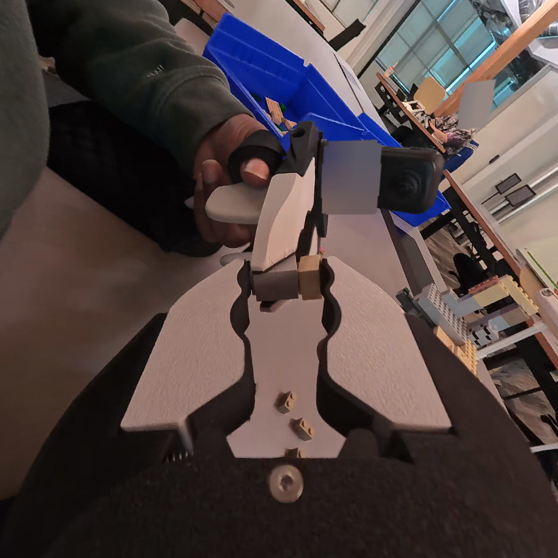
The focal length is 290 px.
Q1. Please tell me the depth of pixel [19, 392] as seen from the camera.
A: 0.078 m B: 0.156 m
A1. B

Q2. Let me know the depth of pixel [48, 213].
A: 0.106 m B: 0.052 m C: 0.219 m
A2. C

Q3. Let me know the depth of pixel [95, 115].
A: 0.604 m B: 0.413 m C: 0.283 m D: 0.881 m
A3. C

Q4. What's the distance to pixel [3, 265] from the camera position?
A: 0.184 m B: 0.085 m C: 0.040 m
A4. A

